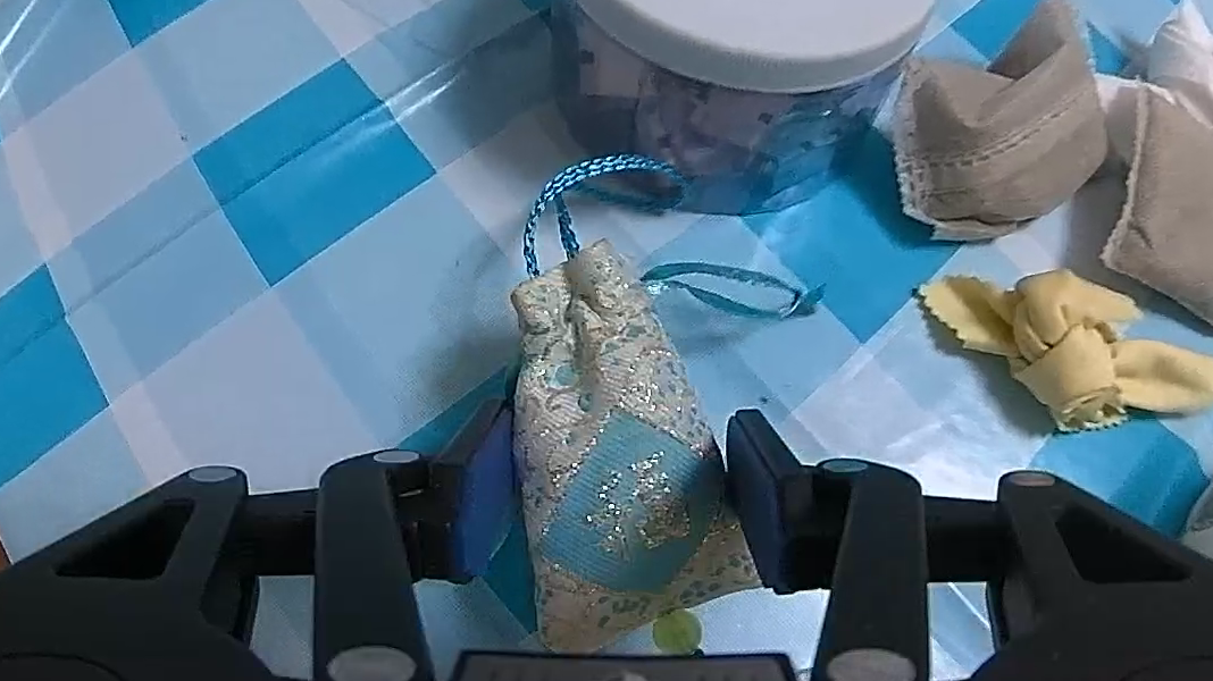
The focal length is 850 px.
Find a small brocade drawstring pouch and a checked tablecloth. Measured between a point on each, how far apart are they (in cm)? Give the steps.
Small brocade drawstring pouch: at (591, 359), depth ≈ 14.6 cm
Checked tablecloth: at (198, 85), depth ≈ 23.1 cm
Gap across the image ≈ 14.1 cm
Depth gap = 23.1 − 14.6 = 8.5 cm
Total distance = √(gap across the image² + depth gap²) = √(14.1² + 8.5²) = 16.5 cm
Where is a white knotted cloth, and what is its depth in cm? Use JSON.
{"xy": [1210, 69], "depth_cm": 22.8}
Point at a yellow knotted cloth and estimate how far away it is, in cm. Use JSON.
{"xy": [1062, 337], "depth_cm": 19.0}
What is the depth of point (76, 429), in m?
0.182
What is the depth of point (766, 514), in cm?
11.0
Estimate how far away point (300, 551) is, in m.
0.094
